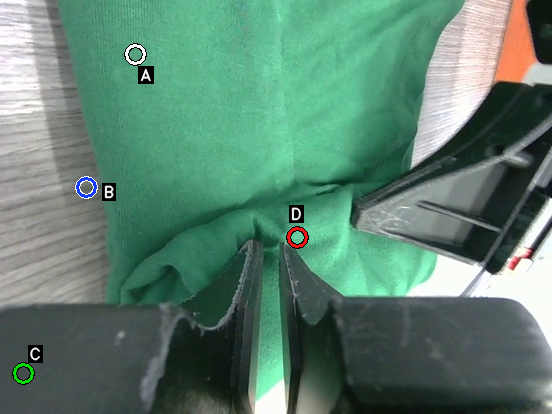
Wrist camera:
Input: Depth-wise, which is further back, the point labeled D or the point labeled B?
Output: The point labeled D is more distant.
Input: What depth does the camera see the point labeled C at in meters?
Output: I'd estimate 0.030m.
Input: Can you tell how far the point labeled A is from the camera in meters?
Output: Maybe 0.105m.
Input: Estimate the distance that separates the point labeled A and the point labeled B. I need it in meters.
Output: Looks like 0.046m.
